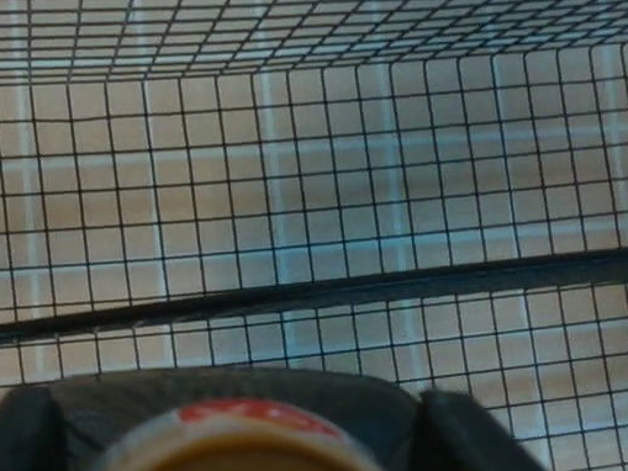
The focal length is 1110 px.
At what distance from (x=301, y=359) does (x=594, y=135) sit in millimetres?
154

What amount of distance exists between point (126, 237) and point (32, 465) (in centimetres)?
32.4

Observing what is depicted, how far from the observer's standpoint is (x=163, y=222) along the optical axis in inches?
16.59

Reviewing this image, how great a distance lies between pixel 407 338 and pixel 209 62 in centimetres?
13.3

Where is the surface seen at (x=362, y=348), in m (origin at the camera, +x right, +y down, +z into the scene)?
(0.018, 0.044, 0.435)

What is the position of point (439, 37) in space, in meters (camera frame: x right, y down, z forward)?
(0.050, -0.080, 0.452)

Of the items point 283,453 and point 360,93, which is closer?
point 283,453

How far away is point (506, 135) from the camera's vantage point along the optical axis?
1.510ft

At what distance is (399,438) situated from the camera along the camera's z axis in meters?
0.115

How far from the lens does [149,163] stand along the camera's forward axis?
423 millimetres

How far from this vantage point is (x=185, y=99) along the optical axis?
0.429 m

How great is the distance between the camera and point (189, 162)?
0.426 metres

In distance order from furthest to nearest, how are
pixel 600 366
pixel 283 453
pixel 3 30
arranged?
1. pixel 600 366
2. pixel 3 30
3. pixel 283 453

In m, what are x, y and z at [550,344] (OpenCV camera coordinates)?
(0.093, 0.043, 0.454)

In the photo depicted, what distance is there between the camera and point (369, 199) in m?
0.443

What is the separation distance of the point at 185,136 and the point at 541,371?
0.552ft

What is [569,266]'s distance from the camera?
0.246 meters

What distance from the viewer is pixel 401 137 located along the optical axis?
0.449 m

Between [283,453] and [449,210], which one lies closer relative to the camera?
[283,453]

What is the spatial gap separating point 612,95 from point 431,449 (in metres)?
0.389

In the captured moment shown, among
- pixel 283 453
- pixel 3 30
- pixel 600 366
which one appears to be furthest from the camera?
pixel 600 366

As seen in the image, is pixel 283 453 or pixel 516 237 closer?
pixel 283 453

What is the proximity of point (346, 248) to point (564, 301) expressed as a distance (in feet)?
0.300
